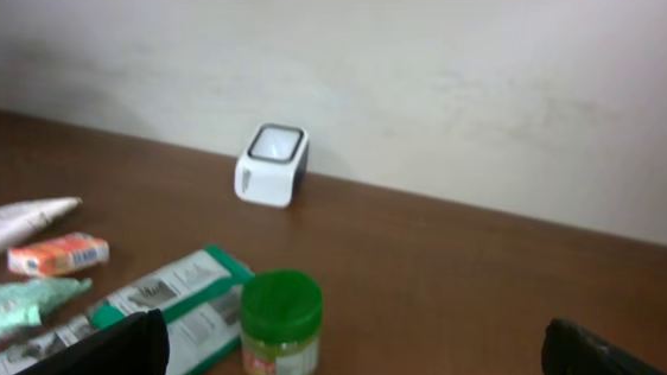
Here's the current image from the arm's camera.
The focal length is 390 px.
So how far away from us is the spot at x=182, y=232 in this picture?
51.6 centimeters
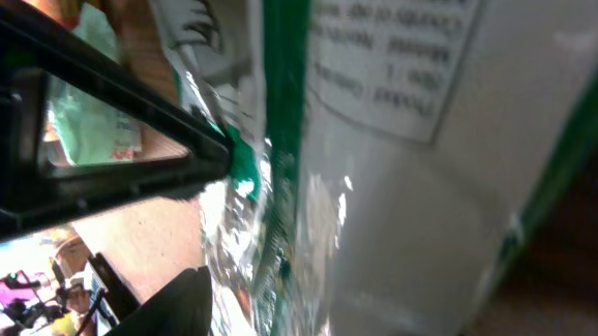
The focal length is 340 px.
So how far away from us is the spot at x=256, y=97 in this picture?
10.6 centimeters
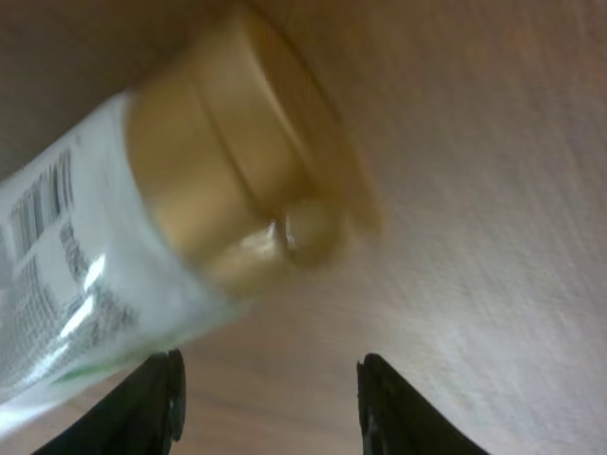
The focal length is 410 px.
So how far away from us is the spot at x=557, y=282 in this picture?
11.6 centimeters
